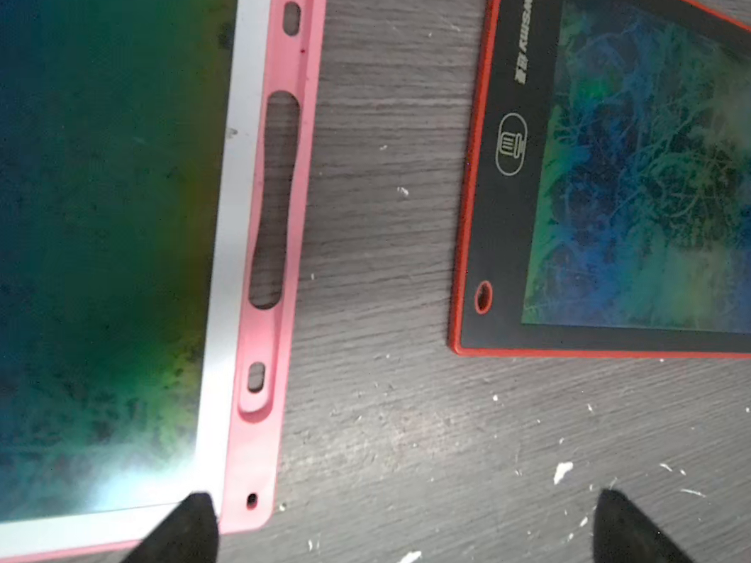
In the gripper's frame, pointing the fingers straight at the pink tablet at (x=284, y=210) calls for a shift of 1.3 in left and 1.4 in up.
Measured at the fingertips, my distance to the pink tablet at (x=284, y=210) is 3.4 in.
